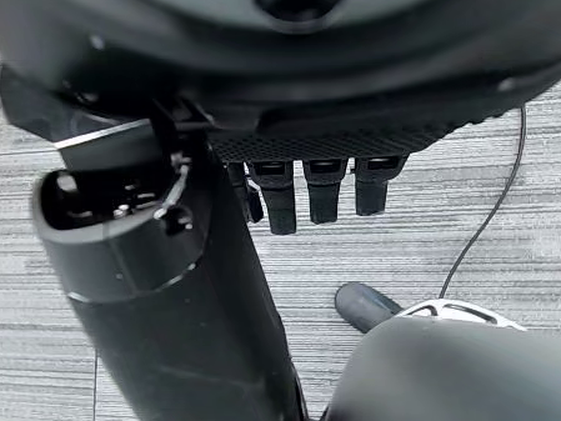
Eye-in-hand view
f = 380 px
| distance from camera to the surface at (435, 357) | 0.111m |
| camera range to the surface at (487, 357) | 0.103m |
| 3D distance between the surface at (53, 374) and the surface at (274, 370) | 0.764m |
| greater camera distance (the surface at (526, 301), the surface at (274, 370)) | The surface at (526, 301) |
| lens-to-surface at (268, 15) distance | 0.050m |
